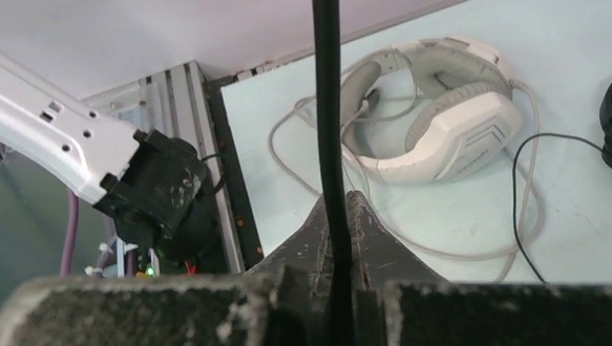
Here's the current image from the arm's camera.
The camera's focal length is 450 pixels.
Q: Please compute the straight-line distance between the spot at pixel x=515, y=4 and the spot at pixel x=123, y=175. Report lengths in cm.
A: 57.1 centimetres.
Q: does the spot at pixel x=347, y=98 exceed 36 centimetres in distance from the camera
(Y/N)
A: Y.
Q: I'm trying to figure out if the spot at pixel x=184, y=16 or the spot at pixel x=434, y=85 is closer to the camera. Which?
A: The spot at pixel x=434, y=85.
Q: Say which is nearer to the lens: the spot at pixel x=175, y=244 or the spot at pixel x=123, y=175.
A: The spot at pixel x=123, y=175.
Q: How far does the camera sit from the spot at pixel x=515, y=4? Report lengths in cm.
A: 62.2 centimetres.
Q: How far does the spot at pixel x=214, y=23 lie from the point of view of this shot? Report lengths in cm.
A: 66.1 centimetres.
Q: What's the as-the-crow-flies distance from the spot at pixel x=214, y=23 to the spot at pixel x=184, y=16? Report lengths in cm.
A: 4.4 centimetres.
